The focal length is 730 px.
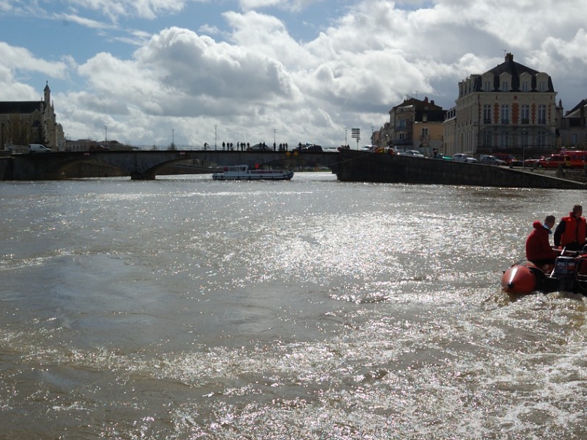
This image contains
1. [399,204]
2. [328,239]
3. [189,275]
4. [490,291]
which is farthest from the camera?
[399,204]

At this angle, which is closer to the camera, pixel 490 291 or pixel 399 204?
pixel 490 291

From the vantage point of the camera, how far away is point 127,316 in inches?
497

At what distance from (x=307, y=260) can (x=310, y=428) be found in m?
11.7

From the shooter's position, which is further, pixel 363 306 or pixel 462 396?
pixel 363 306

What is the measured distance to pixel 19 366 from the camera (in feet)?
31.8

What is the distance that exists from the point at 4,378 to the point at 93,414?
6.09 ft

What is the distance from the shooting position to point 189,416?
796 cm

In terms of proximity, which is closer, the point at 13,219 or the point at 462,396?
the point at 462,396

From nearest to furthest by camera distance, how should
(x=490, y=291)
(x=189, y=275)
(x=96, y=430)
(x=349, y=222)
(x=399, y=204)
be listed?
(x=96, y=430), (x=490, y=291), (x=189, y=275), (x=349, y=222), (x=399, y=204)

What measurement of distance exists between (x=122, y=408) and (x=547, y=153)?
76.5 meters

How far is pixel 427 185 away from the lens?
62929mm

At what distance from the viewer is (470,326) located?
11.6 m

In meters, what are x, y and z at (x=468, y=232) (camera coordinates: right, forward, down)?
(6.18, 25.69, 0.44)

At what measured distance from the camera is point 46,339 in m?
11.0

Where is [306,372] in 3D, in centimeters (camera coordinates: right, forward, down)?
(16, 934, 194)

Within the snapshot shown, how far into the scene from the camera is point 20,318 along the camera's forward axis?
12369 mm

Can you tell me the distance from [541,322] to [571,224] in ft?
12.2

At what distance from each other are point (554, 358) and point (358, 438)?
374cm

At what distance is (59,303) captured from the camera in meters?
13.6

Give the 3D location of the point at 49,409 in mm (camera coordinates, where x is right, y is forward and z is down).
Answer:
(-2667, 8179, 2080)

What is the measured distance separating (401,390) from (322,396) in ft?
3.13

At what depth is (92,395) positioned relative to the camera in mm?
8604
